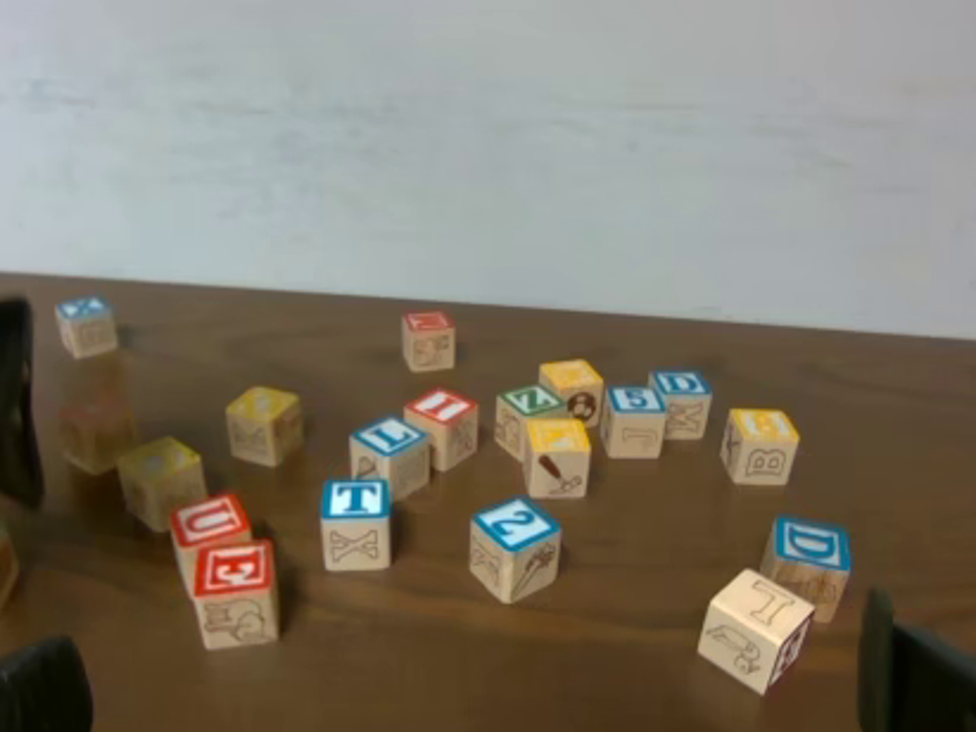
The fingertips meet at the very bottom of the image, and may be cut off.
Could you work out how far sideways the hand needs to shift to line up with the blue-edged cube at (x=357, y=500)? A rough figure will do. left: 0.05 m
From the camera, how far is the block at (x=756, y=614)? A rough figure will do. about 0.30 m
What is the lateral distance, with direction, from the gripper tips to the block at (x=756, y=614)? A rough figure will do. right: 0.11 m
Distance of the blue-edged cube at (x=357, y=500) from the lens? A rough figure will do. about 0.35 m
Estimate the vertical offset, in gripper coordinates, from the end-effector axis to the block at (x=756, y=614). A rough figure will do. down: 0.12 m
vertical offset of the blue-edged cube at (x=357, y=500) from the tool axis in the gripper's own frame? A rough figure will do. down: 0.10 m
